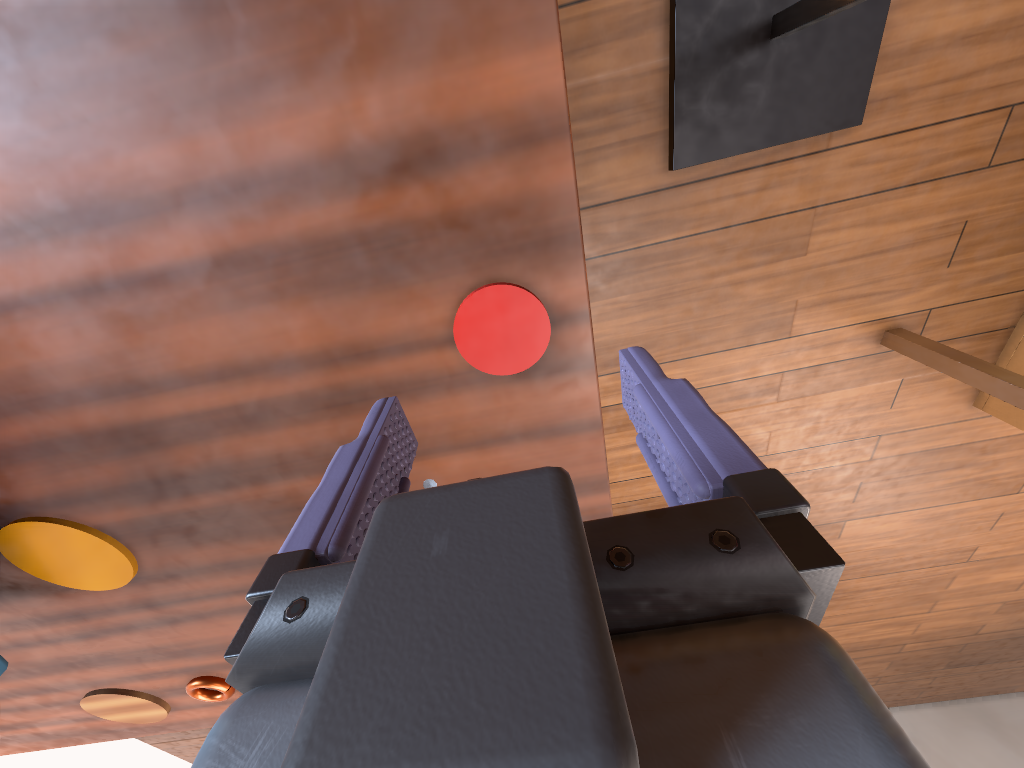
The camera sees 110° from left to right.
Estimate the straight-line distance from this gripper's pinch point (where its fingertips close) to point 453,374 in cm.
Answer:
9.3

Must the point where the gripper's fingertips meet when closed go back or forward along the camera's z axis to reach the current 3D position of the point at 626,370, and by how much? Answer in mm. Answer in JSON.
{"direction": "back", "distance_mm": 20}

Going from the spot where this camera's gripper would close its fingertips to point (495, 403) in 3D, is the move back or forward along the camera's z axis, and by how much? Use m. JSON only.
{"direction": "forward", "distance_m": 0.097}

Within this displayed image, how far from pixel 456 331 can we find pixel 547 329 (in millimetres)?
56

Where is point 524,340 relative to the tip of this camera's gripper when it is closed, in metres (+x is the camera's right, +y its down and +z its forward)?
(0.008, -0.034, 0.067)

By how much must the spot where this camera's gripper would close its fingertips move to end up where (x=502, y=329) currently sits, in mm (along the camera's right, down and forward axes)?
(-6, -40, 63)

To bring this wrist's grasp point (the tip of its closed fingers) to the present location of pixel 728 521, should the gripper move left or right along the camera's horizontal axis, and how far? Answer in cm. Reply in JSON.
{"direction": "right", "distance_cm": 3.9}

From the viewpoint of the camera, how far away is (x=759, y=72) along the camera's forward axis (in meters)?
0.791

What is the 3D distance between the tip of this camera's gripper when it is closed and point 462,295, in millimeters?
87

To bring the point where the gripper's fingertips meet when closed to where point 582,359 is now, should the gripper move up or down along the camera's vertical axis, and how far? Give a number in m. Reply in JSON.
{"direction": "up", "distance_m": 0.023}

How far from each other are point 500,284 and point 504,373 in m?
0.059

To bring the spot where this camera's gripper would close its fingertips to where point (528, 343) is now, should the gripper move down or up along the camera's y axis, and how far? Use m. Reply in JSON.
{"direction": "up", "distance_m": 0.032}

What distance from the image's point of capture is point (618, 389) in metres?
1.242

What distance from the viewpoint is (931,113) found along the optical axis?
2.840ft

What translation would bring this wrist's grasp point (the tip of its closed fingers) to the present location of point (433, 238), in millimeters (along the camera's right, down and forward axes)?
(-43, -87, 39)

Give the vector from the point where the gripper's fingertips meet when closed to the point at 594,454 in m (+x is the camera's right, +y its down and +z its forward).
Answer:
(0.065, 0.049, 0.125)

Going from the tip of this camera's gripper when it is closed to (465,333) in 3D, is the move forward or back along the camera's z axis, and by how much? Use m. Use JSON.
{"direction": "forward", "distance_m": 0.063}

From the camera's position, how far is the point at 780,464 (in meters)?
1.455

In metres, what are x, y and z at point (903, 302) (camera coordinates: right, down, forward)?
(1.211, -0.252, 1.113)

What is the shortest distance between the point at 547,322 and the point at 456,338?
57 millimetres
